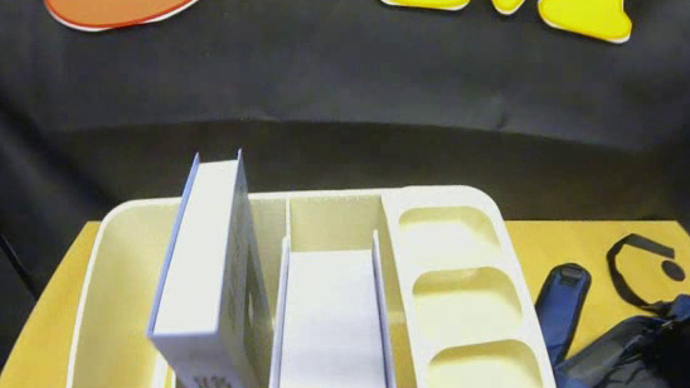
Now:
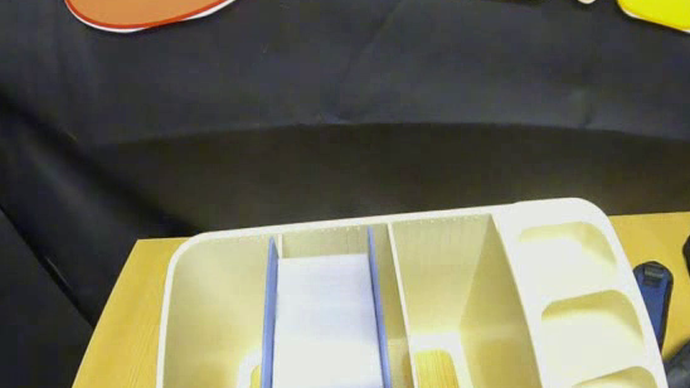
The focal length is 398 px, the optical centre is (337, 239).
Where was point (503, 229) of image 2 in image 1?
[388, 208]
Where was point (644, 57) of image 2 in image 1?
[564, 65]
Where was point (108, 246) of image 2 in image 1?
[58, 225]
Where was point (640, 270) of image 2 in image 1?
[557, 270]
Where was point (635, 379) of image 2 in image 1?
[515, 354]
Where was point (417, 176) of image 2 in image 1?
[338, 173]
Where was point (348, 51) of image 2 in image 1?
[280, 55]
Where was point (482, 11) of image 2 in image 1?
[405, 21]
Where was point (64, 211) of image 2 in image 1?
[22, 192]
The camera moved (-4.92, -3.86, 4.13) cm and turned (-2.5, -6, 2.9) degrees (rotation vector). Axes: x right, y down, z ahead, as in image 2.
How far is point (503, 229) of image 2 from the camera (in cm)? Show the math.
Same point in image 1: (388, 208)
Lens distortion: too large to triangulate
Depth by eye ≈ 28.3 cm
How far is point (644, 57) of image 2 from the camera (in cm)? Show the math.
Same point in image 1: (564, 65)
Lens distortion: too large to triangulate
Depth by eye ≈ 34.1 cm
